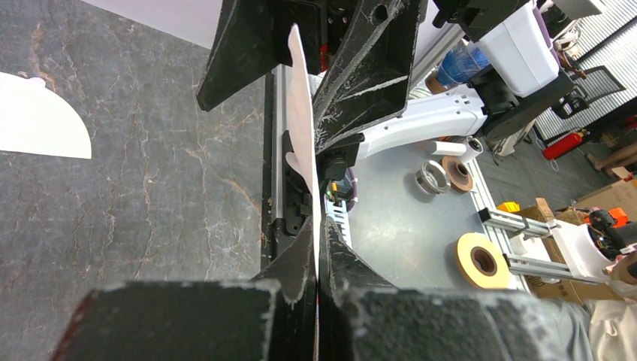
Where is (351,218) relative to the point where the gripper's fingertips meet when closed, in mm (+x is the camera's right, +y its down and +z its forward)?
(50, 45, 405)

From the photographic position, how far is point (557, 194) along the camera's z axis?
317.4cm

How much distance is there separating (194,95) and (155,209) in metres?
0.21

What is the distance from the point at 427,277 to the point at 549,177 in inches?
137.41

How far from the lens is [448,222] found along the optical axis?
681mm

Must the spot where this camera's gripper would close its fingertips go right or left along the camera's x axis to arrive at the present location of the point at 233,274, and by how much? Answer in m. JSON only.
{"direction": "left", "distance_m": 0.111}

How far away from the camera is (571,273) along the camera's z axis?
30.53 inches

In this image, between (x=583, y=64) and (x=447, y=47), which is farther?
(x=583, y=64)

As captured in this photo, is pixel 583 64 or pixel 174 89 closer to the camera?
pixel 174 89

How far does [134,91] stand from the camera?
471 millimetres

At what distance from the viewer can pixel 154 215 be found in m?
0.39

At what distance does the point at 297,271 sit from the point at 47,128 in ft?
1.48

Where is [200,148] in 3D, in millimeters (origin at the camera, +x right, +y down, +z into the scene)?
(-182, -48, 477)

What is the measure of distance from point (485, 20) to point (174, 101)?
0.43 m

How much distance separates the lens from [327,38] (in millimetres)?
227

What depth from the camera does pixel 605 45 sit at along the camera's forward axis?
3.09 meters

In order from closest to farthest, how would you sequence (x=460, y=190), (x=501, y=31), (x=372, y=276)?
(x=372, y=276) < (x=501, y=31) < (x=460, y=190)

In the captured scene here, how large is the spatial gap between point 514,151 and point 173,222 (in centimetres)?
350.6

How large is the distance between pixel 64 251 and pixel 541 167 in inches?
155.07

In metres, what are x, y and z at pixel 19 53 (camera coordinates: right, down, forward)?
(-0.392, -0.164, 0.415)

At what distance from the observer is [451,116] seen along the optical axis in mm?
445

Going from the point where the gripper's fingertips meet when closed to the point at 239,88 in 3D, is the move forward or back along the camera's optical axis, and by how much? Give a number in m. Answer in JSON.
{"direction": "forward", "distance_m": 0.082}

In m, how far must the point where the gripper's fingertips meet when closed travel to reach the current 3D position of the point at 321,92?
0.07

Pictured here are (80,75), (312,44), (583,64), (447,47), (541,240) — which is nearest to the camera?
(312,44)

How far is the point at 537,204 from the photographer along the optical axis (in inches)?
89.44

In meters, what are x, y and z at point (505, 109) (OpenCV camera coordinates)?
(0.249, -0.098, 0.441)

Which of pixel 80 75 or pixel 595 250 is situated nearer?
pixel 80 75
